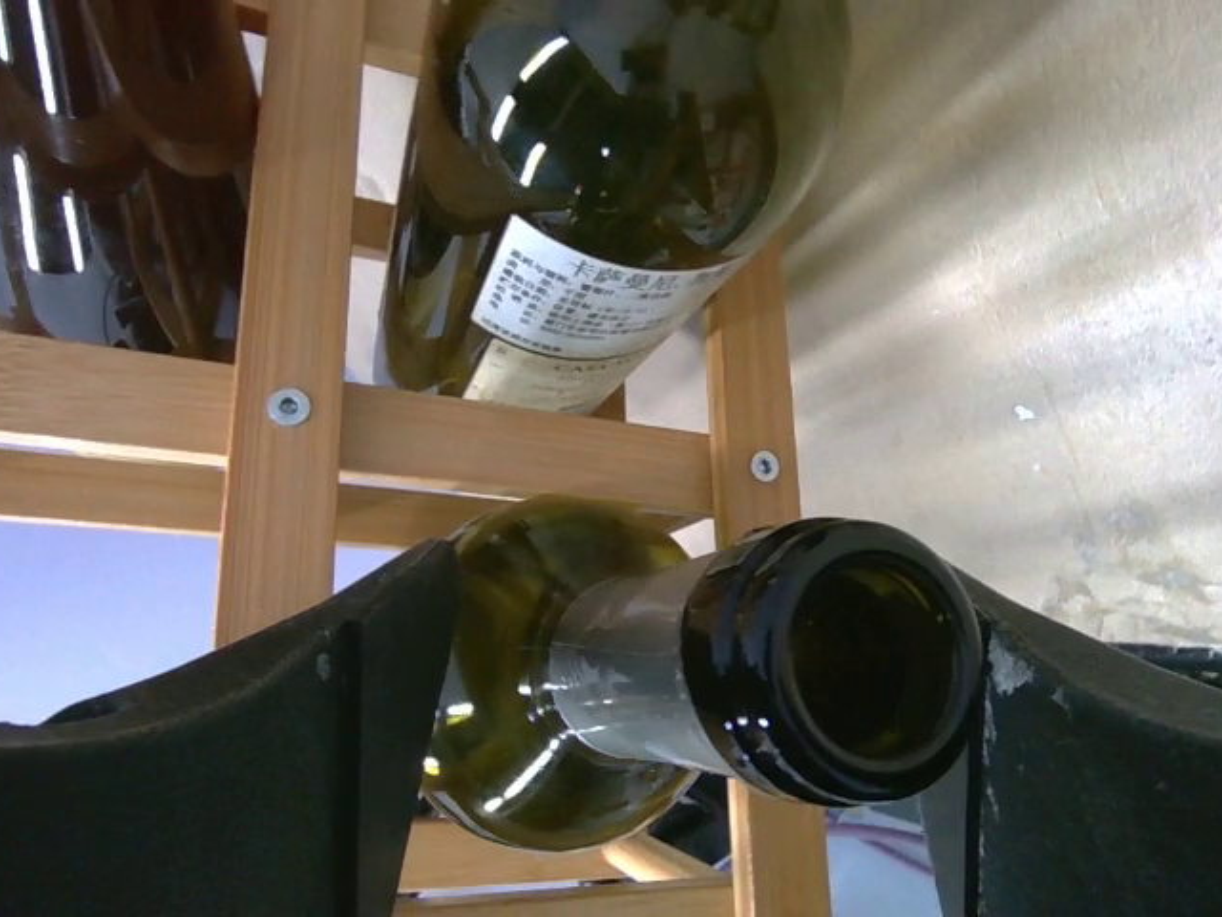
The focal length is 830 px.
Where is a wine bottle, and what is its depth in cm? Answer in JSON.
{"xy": [617, 134], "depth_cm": 12.9}
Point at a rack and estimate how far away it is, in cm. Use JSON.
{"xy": [157, 457], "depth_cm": 16.4}
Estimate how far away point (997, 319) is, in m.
0.231
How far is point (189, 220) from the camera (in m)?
0.175
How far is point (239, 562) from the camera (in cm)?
15.5
